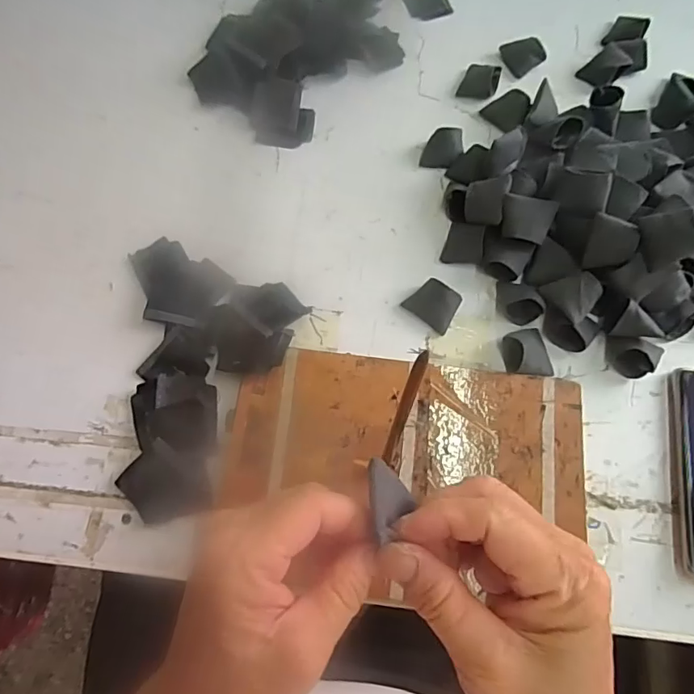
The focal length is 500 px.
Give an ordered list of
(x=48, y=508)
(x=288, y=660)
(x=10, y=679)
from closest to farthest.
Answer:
(x=288, y=660) → (x=48, y=508) → (x=10, y=679)

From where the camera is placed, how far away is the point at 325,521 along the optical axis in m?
0.19

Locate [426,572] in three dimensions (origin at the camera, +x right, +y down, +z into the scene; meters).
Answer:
(0.030, 0.085, 0.187)

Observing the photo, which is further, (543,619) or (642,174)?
(642,174)

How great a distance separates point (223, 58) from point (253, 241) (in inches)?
8.38

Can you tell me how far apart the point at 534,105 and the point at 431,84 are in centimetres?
11.2

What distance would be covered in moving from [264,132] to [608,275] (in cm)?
35.0

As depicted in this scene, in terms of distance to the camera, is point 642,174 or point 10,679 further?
point 10,679

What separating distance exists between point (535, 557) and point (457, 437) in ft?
0.71

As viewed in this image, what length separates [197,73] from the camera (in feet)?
1.72

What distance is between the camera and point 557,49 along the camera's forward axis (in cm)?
55.2

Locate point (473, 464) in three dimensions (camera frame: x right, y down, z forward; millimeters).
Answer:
(97, 90, 381)

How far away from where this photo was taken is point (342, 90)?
1.720 ft

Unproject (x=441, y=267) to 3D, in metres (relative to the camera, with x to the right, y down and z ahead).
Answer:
(0.086, -0.072, 0.454)

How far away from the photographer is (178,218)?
0.47m

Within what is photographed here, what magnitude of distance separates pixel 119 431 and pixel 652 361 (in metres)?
0.44

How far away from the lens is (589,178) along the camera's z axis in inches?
15.84

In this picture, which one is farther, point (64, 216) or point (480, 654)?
point (64, 216)

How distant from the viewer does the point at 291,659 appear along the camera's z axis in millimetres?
171

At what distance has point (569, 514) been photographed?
37.0cm

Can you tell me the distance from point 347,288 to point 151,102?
302 mm

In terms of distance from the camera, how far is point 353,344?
0.43m

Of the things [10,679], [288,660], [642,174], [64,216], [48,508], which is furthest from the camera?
[10,679]
